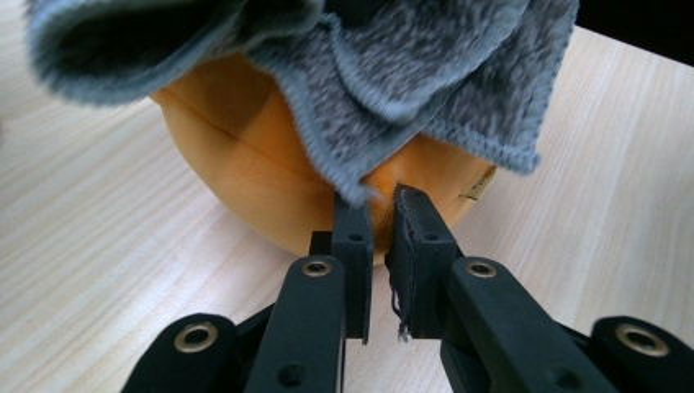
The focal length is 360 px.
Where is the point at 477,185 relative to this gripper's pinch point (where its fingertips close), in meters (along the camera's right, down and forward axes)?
(0.036, -0.011, 0.011)

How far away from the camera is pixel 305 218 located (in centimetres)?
10.5

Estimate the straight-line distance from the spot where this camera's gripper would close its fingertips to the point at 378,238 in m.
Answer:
0.016

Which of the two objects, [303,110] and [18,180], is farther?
[18,180]

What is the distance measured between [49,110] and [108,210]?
93mm

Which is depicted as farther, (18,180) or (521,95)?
(18,180)

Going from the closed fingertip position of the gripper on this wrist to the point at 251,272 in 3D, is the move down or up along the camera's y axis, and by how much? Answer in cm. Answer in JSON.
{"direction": "down", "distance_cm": 2.8}

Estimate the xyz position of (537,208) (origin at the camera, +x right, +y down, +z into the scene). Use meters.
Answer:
(0.107, 0.007, 0.199)

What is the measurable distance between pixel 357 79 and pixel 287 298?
56 mm

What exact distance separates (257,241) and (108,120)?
127 millimetres

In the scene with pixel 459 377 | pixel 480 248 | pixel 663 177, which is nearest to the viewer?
pixel 459 377

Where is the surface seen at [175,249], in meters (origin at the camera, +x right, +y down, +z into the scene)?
(-0.081, 0.025, 0.168)

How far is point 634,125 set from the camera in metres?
0.251

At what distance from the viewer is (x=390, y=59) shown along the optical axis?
90 mm

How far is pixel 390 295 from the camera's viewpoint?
0.162 m

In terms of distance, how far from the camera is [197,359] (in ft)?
0.172

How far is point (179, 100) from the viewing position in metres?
0.118

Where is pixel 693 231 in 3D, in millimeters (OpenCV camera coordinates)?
(194, 20, 198)

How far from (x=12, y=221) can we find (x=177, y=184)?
0.075 meters

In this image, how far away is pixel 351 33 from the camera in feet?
0.300

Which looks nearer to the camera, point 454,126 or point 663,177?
point 454,126

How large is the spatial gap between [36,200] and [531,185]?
0.873 ft

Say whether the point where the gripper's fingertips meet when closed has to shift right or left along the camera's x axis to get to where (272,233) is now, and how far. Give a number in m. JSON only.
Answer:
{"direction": "left", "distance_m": 0.036}

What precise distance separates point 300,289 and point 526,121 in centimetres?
6.5

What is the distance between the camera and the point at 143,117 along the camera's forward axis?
0.217 m

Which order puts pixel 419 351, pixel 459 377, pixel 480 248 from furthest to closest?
pixel 480 248 → pixel 419 351 → pixel 459 377

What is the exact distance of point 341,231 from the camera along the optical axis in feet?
0.259
